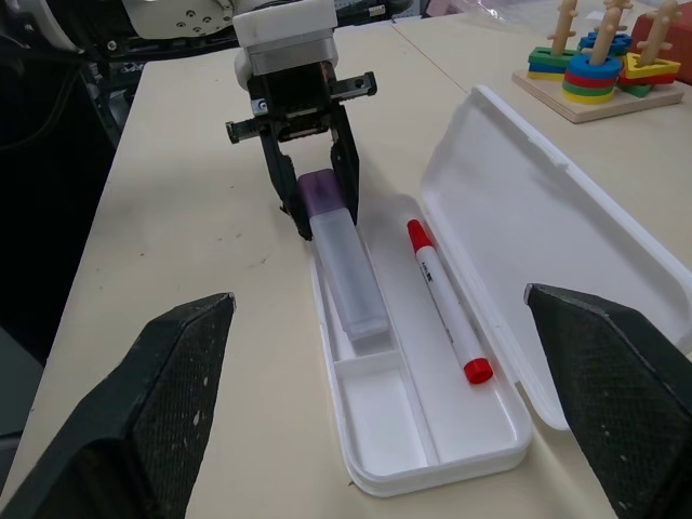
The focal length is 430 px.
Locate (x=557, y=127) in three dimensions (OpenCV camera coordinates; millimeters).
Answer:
(215, -131, 419)

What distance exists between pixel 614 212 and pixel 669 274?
3.2 centimetres

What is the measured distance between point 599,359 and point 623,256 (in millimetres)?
109

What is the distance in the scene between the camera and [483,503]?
0.183m

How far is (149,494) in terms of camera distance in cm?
6.1

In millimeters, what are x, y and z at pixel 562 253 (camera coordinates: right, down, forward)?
(101, -3, 193)

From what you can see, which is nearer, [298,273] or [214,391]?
[214,391]

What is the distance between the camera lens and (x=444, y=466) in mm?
191

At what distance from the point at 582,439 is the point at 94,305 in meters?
0.307

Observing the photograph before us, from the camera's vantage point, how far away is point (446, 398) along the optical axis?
0.719ft

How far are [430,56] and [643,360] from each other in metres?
0.595

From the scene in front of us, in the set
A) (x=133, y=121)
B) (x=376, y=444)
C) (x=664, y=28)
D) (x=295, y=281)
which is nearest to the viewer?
(x=376, y=444)

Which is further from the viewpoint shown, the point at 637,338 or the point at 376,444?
the point at 376,444

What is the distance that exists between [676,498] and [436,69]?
1.840 ft

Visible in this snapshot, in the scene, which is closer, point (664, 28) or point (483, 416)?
point (483, 416)

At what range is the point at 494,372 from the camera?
0.748 ft

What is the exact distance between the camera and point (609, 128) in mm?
411

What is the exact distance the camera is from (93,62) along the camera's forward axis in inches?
11.57

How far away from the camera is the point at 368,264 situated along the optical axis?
0.259 metres

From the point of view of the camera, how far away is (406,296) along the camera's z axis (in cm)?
26.9

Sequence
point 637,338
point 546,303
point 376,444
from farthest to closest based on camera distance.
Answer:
point 376,444, point 546,303, point 637,338

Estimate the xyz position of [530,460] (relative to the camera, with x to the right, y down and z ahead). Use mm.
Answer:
(87, 93, 195)

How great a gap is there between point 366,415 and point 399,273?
3.98 inches
